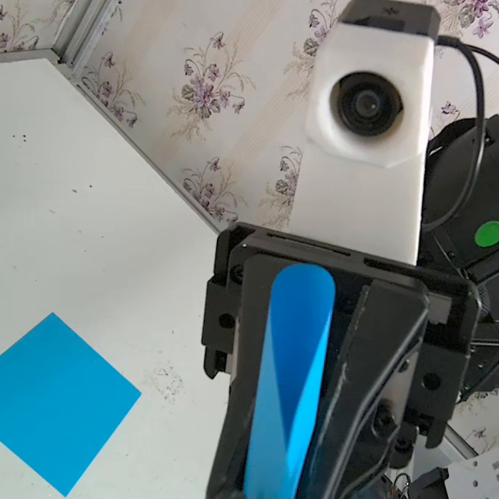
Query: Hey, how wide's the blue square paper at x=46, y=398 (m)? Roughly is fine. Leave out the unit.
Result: 0.12
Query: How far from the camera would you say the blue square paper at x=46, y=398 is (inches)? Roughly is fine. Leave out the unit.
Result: 17
